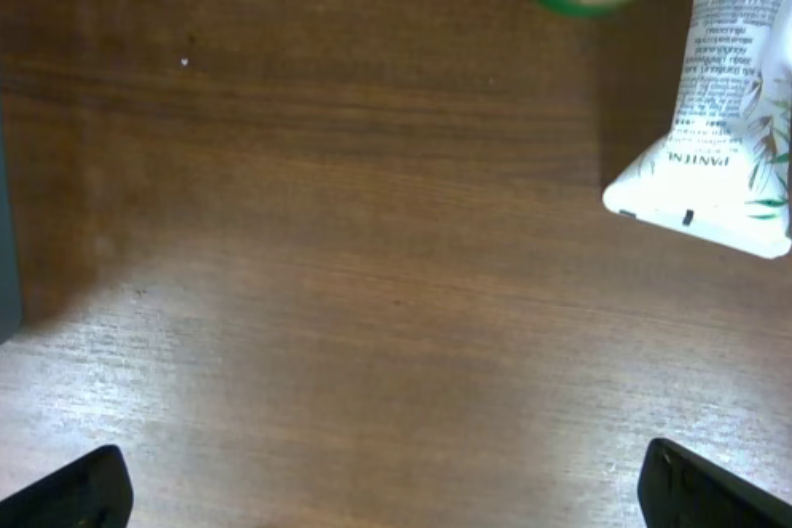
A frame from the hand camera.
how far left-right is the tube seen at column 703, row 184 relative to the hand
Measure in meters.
Just about 0.126 meters to the right.

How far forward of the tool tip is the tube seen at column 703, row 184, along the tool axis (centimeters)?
Close to 13.2 centimeters.

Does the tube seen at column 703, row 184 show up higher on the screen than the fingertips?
Yes.

